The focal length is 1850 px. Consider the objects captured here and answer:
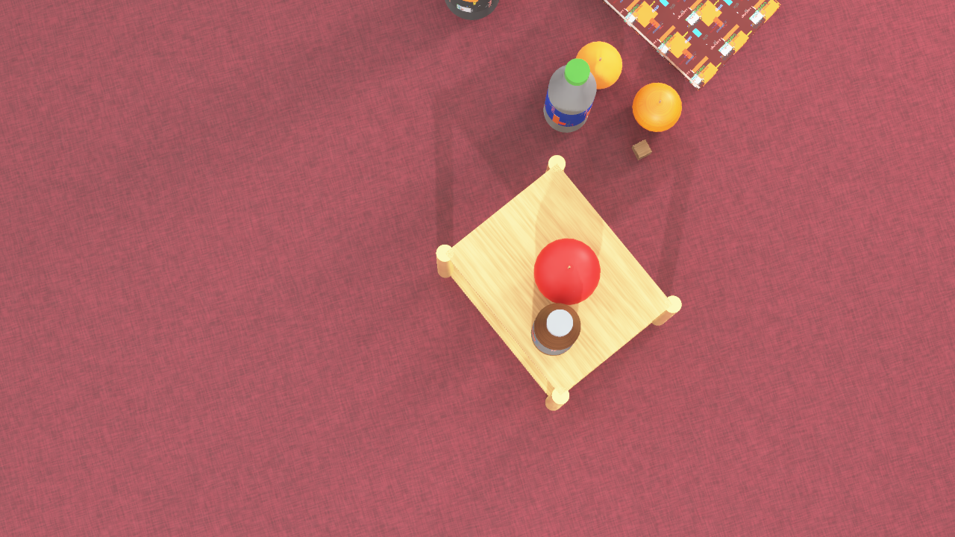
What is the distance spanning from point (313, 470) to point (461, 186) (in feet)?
1.37

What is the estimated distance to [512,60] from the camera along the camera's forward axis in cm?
246.2

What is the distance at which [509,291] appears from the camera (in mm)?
2255

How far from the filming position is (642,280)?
2.26m

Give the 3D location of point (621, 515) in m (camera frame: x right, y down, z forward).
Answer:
(0.186, 0.319, 2.390)

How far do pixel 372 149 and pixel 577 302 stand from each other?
0.40 metres

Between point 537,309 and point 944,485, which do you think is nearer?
point 537,309

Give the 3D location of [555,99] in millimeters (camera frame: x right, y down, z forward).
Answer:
(97, -211, 2309)

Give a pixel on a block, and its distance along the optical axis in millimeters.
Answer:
[642, 150], 2430 millimeters

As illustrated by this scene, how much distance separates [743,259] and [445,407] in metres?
0.44

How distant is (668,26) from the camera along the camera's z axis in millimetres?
2451

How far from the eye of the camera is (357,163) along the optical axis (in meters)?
2.44

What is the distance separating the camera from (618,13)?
247.0 centimetres

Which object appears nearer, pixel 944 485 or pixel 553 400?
pixel 553 400

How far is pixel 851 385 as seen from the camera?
2414 mm

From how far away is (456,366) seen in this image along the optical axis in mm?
2411

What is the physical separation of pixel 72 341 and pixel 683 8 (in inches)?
35.96
